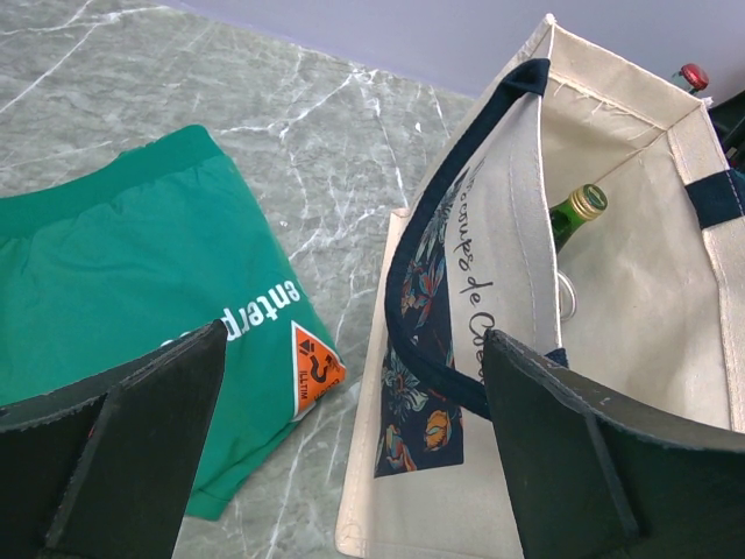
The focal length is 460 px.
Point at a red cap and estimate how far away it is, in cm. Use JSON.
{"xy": [692, 72], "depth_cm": 41.2}
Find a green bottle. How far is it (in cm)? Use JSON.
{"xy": [586, 203], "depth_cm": 36.1}
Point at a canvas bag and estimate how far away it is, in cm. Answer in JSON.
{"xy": [653, 268], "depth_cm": 34.4}
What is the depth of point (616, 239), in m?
0.379
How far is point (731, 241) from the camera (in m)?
0.297
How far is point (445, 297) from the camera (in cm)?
27.1
